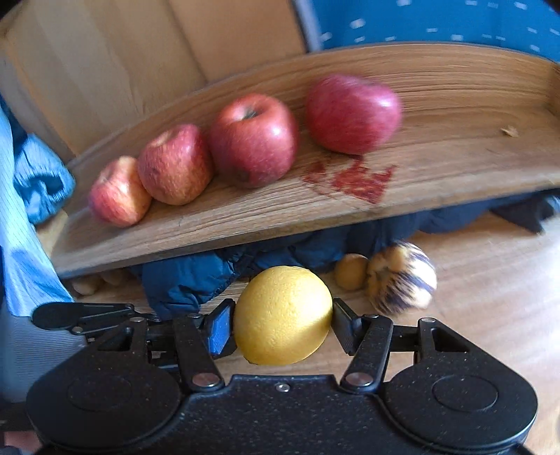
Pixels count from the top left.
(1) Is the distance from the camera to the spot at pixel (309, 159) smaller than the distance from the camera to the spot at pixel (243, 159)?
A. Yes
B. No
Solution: B. No
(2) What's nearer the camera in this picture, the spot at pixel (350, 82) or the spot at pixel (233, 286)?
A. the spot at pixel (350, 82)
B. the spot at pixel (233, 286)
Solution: A. the spot at pixel (350, 82)
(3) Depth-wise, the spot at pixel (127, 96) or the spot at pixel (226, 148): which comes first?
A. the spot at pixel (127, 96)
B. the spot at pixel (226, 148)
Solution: B. the spot at pixel (226, 148)
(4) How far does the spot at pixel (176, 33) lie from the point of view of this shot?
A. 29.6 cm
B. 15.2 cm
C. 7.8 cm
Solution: B. 15.2 cm
